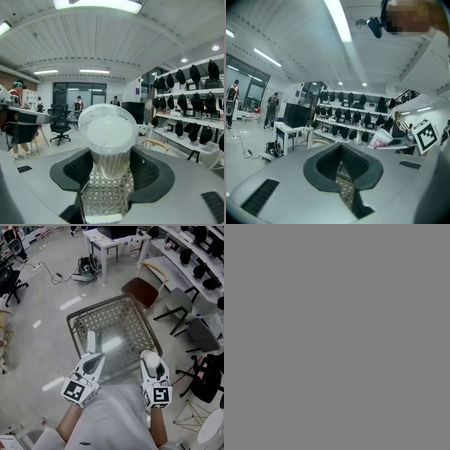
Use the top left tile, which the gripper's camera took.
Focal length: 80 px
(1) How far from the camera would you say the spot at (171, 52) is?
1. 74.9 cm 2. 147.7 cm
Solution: 2. 147.7 cm
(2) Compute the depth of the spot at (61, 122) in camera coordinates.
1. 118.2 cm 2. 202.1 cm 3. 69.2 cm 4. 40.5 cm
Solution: 2. 202.1 cm
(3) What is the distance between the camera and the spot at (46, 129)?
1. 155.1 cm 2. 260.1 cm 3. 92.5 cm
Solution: 2. 260.1 cm
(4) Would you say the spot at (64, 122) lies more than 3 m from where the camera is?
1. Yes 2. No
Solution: 2. No
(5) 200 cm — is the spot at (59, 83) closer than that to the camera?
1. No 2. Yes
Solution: 1. No
